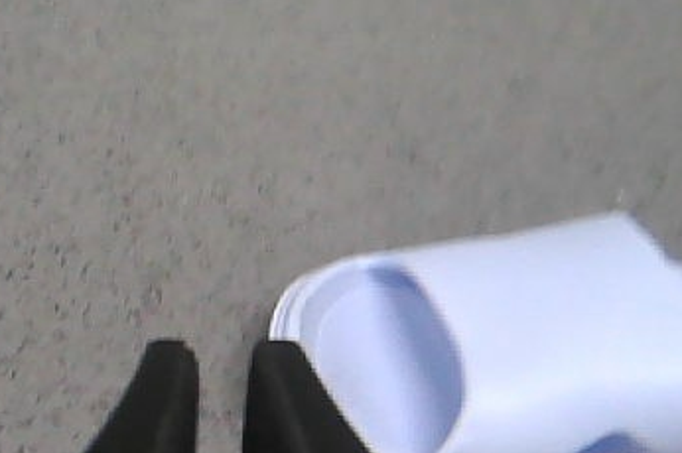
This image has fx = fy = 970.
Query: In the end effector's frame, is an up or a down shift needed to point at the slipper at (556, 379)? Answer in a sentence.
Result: In the gripper's own frame, the vertical direction toward the slipper at (556, 379) is down.
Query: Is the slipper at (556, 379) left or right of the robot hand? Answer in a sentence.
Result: The slipper at (556, 379) is positioned to the gripper's right.
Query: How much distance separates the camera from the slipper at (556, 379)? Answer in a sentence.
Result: Along the camera's viewing axis, the slipper at (556, 379) is 0.268 m out.
